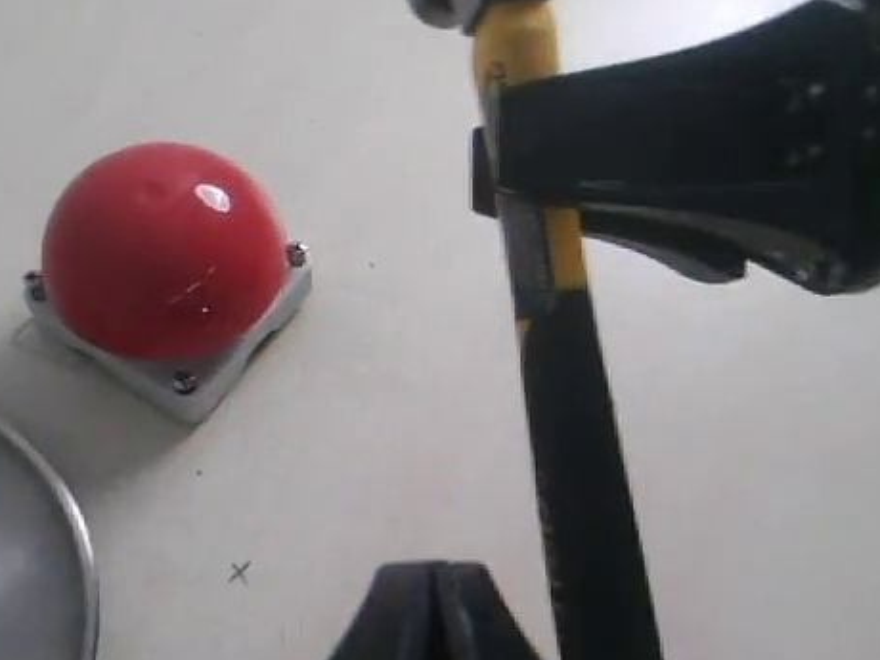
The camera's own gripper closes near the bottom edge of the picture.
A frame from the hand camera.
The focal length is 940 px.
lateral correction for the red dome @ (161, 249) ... left
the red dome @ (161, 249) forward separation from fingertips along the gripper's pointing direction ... 9.0 inches
